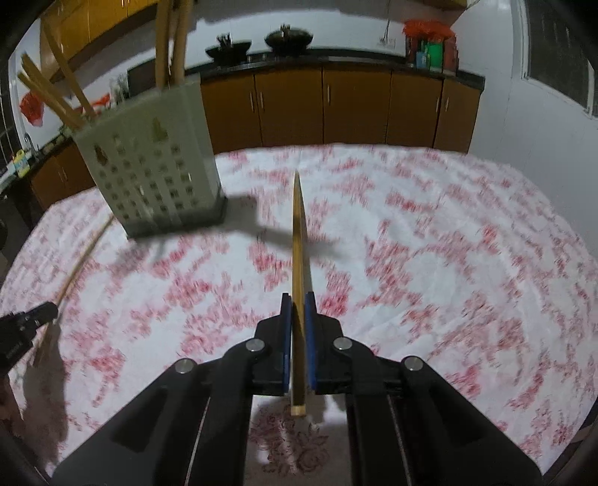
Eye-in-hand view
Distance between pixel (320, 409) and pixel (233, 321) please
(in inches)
approximately 3.3 in
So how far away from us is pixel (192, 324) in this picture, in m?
approximately 0.152 m
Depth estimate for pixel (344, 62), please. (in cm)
approximately 97.4 cm
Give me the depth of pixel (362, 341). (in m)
approximately 0.137 m
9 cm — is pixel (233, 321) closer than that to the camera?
no
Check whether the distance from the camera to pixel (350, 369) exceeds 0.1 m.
no
